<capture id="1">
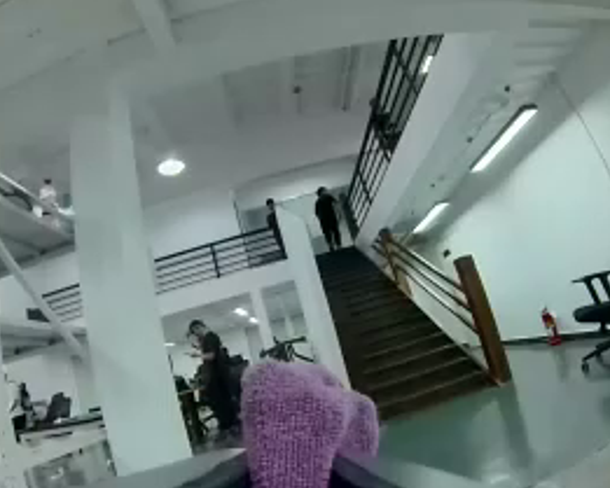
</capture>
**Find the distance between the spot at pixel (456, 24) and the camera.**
1.80 m, roughly.

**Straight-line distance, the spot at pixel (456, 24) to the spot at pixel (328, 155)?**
I get 5.81 m.

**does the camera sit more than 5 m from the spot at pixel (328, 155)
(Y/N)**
Y.

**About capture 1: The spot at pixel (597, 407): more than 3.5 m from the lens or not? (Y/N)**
N.

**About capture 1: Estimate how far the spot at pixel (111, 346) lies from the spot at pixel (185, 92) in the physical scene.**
Around 5.81 m.

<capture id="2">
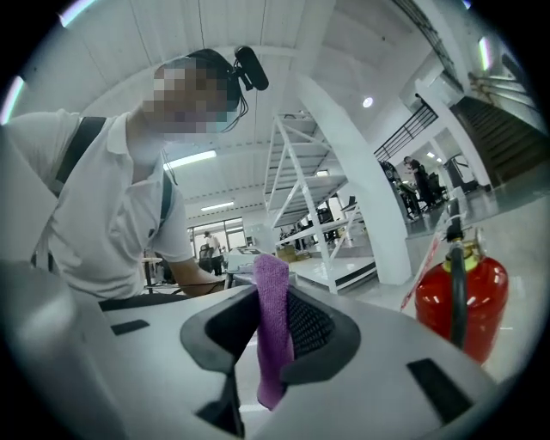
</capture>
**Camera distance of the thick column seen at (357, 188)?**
It's about 0.95 m away.

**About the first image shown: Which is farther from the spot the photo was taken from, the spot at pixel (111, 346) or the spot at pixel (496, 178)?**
Probably the spot at pixel (496, 178).

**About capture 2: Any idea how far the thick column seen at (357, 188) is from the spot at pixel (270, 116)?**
~2.16 m

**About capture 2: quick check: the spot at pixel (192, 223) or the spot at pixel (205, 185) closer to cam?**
Looks like the spot at pixel (205, 185).

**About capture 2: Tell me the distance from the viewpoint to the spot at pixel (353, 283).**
1.03 m or so.

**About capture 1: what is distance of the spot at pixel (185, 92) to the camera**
5.87 m.

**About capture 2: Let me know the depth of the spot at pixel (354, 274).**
0.94 m or so.

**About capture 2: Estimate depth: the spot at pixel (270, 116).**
About 2.03 m.

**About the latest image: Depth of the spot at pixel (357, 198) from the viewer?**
I'd say 0.98 m.

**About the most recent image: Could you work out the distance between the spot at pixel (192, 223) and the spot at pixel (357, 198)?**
~6.40 m

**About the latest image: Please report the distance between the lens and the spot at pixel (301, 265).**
It's roughly 1.98 m from the lens.

